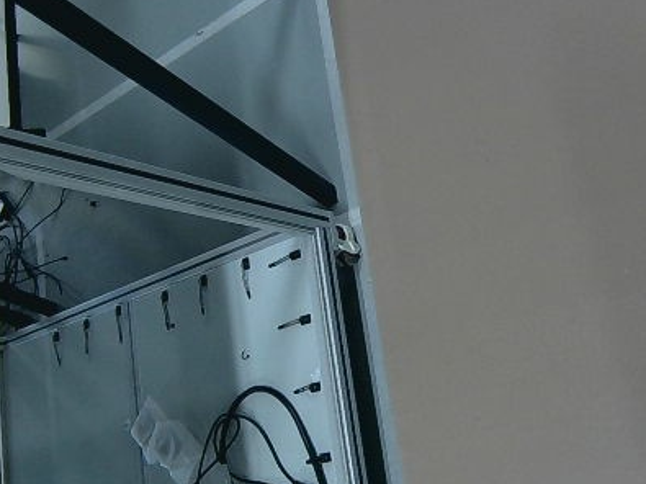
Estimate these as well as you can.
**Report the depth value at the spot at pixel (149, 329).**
1663 millimeters

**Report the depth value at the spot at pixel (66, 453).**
1770 millimeters

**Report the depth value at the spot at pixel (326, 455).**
1325 millimeters

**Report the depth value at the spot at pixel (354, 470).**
1266 millimeters

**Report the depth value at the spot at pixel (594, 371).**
416 millimeters

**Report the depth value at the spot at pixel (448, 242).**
483 millimeters

